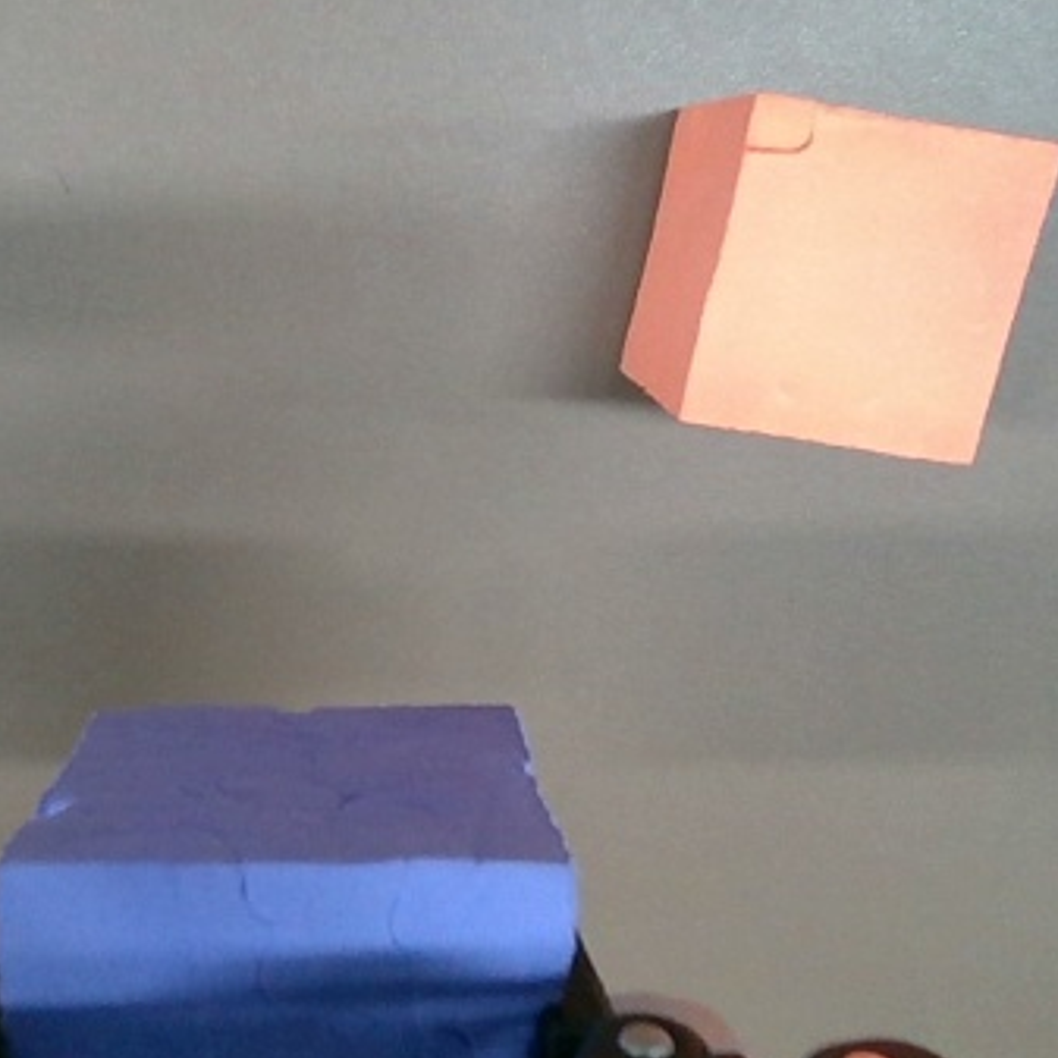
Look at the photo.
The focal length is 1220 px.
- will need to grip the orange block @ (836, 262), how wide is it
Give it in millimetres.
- 76 millimetres, roughly.
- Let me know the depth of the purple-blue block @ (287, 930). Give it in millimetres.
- It's 120 millimetres away.
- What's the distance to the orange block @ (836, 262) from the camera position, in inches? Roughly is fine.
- Looks like 9 inches.
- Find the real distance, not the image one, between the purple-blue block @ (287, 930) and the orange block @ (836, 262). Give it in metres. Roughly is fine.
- Somewhere around 0.17 metres.
